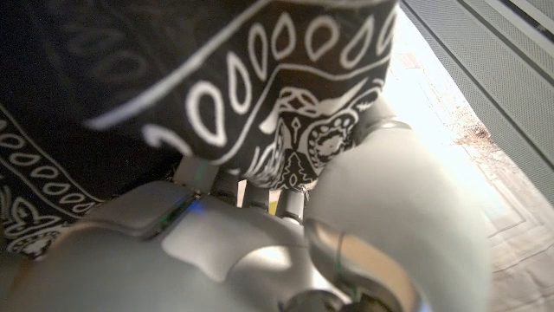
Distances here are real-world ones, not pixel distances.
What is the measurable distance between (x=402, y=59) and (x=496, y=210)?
1.475 ft

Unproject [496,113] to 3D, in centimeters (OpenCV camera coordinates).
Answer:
(65.4, -13.7, 58.3)

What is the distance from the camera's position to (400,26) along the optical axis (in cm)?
68.7

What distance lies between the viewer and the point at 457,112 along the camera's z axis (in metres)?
0.567

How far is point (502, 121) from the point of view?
0.569 metres

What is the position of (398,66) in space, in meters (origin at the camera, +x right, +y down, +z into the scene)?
(0.361, -0.273, 0.589)

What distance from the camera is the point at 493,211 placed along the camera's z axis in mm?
406

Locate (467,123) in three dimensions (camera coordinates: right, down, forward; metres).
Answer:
(0.541, -0.105, 0.556)

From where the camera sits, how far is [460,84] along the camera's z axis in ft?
2.013

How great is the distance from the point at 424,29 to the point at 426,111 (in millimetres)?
377

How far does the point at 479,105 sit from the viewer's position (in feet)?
1.938

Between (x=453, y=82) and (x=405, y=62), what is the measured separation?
0.168m

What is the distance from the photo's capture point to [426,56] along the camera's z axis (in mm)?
638

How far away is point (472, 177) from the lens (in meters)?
0.445

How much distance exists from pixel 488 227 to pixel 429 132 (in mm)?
225

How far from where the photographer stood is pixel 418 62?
2.030ft
